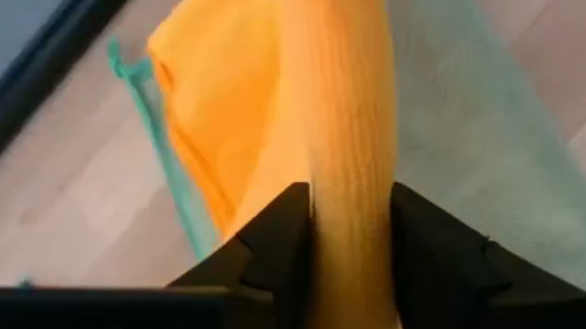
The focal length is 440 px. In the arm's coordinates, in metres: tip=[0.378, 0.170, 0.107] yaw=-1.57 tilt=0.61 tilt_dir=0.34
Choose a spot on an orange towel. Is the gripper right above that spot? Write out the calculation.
Orange towel: pixel (348, 161)
Going straight down, the gripper lands at: (349, 207)
Error right in the picture ~ 0.003 m
Error up in the picture ~ 0.009 m
Picture right, in the arm's axes = (cos(yaw), sin(yaw)) = (cos(-1.57), sin(-1.57)) = (0.001, -1.000)
Picture up, in the arm's axes = (-sin(yaw), cos(yaw)) = (1.000, 0.001)
Move = error right * picture right + error up * picture up = 0.003 * (0.001, -1.000) + 0.009 * (1.000, 0.001) = (0.009, -0.003) m
Goal = tip + move = (0.378, 0.170) + (0.009, -0.003) = (0.387, 0.167) m
Distance to move = sqrt(0.009**2 + (-0.003)**2) = 0.009 m
Lined up (within 0.02 m)? 0.009 < 0.02, so yes
